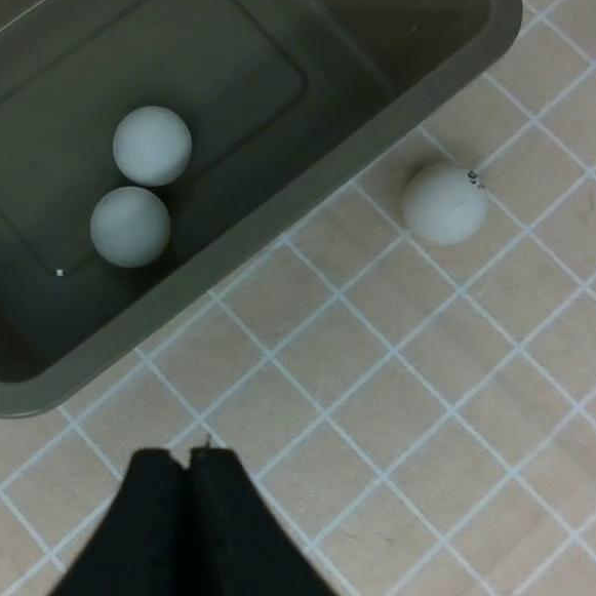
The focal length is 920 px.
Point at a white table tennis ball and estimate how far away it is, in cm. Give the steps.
Position in the image: (153, 138)
Endpoints: (152, 106), (152, 186)
Apparent span = 186 - 106 = 80 px
Real span ≈ 3.8 cm
Depth = focal length × real span / apparent span = 920 × 3.8 / 80 = 43.7 cm
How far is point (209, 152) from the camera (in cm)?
48.3
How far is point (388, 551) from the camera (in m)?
0.438
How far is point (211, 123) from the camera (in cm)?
48.7
